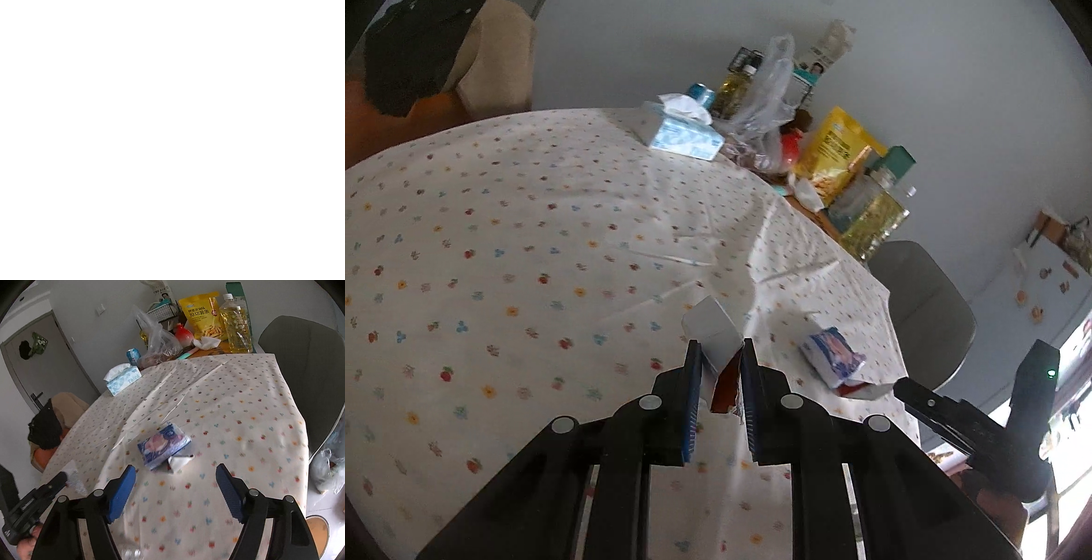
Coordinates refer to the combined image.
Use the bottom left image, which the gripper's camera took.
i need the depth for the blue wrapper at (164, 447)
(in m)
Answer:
0.187 m
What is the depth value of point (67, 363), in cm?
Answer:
126.1 cm
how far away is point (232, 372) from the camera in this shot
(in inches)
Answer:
12.6 in
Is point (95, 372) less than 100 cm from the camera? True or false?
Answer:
False
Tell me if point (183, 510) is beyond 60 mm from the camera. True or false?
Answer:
True
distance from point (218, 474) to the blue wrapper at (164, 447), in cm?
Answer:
9.9 cm
